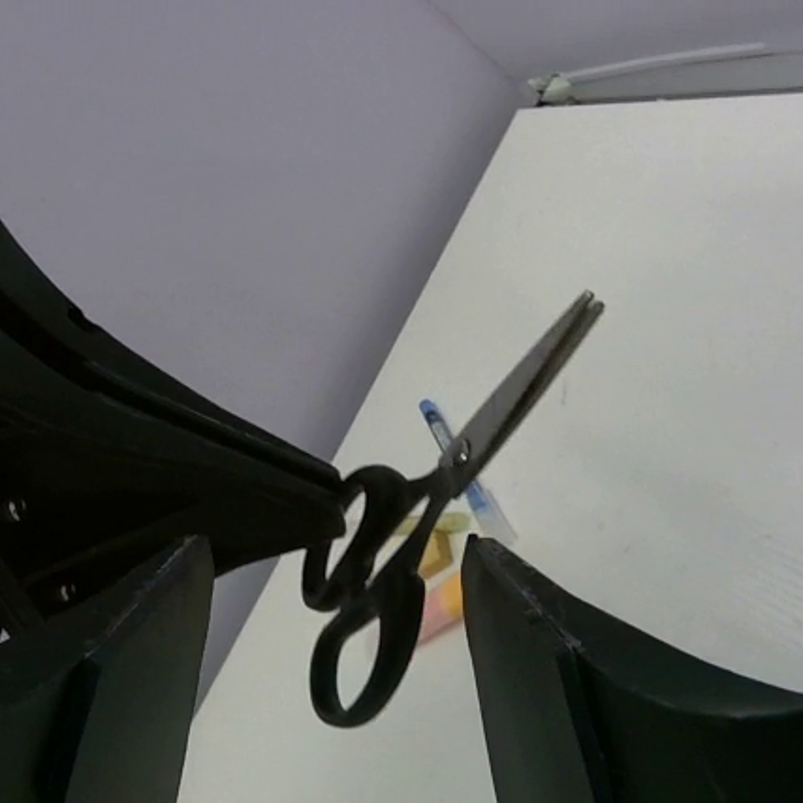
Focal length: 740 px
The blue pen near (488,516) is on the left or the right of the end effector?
right
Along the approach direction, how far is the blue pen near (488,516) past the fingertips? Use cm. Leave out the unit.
18
